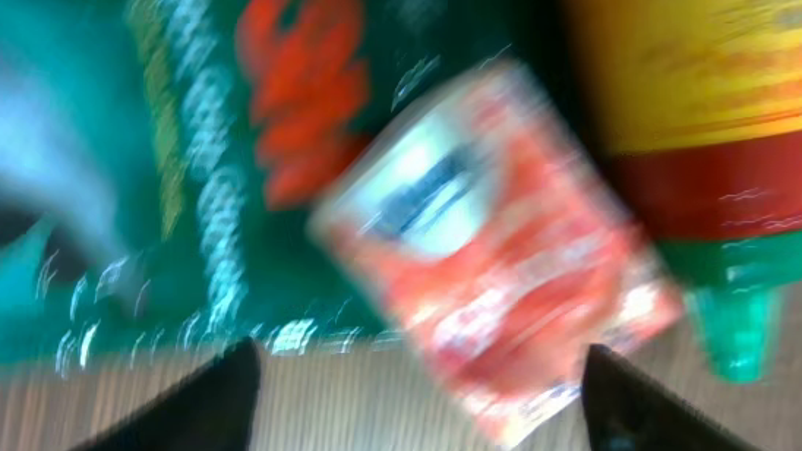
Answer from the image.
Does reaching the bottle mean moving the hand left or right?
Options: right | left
right
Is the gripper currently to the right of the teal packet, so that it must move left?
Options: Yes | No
Yes
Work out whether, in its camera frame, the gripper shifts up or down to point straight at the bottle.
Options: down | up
up
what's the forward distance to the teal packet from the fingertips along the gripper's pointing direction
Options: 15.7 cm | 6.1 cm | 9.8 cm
6.1 cm
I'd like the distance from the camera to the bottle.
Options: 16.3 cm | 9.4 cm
9.4 cm
